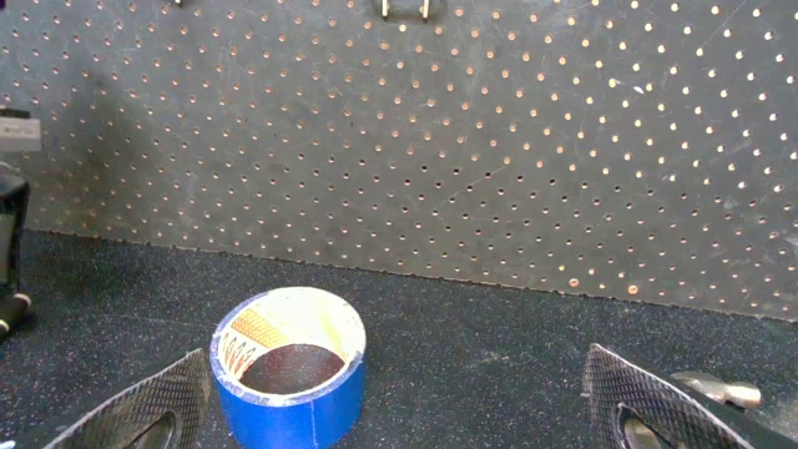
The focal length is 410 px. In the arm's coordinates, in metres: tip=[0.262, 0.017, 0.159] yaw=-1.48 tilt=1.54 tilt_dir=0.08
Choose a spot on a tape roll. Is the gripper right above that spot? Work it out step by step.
Tape roll: at (294, 317)
Where the gripper would land: below the picture
Gap right in the picture ~ -0.064 m
Gap up in the picture ~ 0.142 m
Picture right, in the arm's axes = (cos(yaw), sin(yaw)) = (cos(-1.48), sin(-1.48)) = (0.091, -0.996)
Picture up, in the arm's axes = (-sin(yaw), cos(yaw)) = (0.996, 0.091)
Move = gap right * picture right + gap up * picture up = -0.064 * (0.091, -0.996) + 0.142 * (0.996, 0.091) = (0.136, 0.077) m
Goal = tip + move = (0.262, 0.017) + (0.136, 0.077) = (0.398, 0.094) m
Length of the move = sqrt(0.136**2 + 0.077**2) = 0.156 m
Lined up (within 0.02 m)? 0.156 >= 0.02, so no
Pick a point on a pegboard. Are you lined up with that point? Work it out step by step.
Pegboard: at (539, 145)
Where the gripper would land: below the picture
Gap right in the picture ~ 0.108 m
Gap up in the picture ~ 0.236 m
Picture right, in the arm's axes = (cos(yaw), sin(yaw)) = (cos(-1.48), sin(-1.48)) = (0.091, -0.996)
Picture up, in the arm's axes = (-sin(yaw), cos(yaw)) = (0.996, 0.091)
Move = gap right * picture right + gap up * picture up = 0.108 * (0.091, -0.996) + 0.236 * (0.996, 0.091) = (0.245, -0.086) m
Goal = tip + move = (0.262, 0.017) + (0.245, -0.086) = (0.507, -0.069) m
Length of the move = sqrt(0.245**2 + (-0.086)**2) = 0.260 m
Lined up (within 0.02 m)? 0.260 >= 0.02, so no
